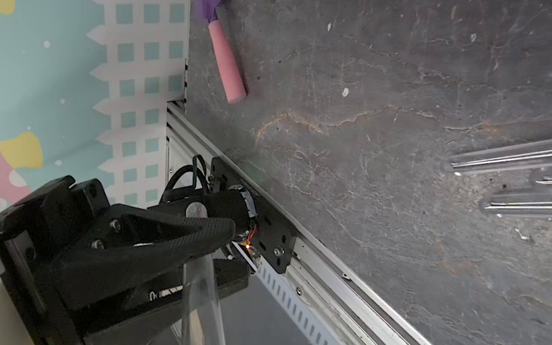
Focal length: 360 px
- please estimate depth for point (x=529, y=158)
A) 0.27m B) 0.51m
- A) 0.27m
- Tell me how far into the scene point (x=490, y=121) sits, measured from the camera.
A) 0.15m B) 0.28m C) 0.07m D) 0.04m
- B) 0.28m
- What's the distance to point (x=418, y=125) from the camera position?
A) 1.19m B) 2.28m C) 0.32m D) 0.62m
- C) 0.32m
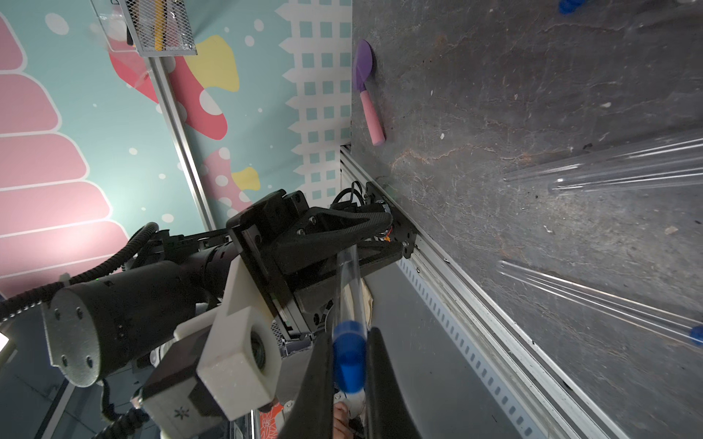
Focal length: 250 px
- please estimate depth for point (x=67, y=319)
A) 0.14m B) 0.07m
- A) 0.14m
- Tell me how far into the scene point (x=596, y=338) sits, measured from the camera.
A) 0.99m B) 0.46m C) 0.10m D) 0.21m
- D) 0.21m
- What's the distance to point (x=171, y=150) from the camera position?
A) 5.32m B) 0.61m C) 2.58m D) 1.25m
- B) 0.61m
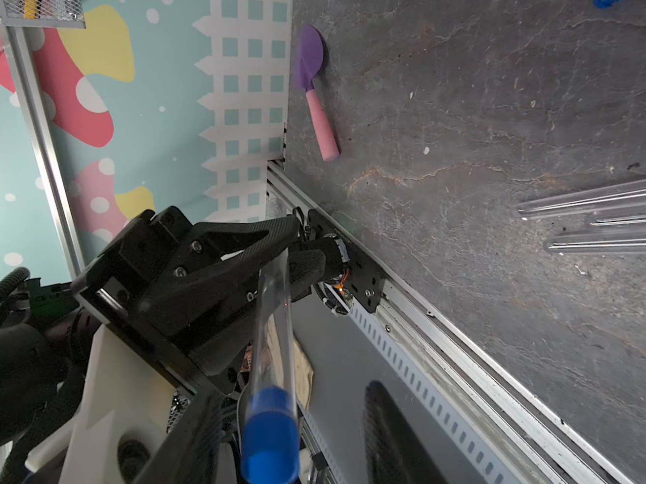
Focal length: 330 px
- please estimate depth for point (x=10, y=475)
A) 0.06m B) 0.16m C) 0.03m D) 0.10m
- D) 0.10m
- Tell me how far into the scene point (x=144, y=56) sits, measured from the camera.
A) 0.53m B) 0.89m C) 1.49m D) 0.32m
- A) 0.53m
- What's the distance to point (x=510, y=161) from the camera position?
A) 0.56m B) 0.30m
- B) 0.30m
